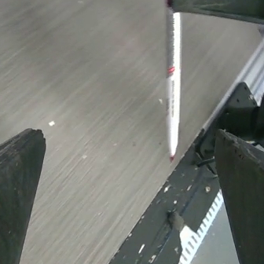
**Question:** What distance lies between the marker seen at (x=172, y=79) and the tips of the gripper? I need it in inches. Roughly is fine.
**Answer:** 4 in

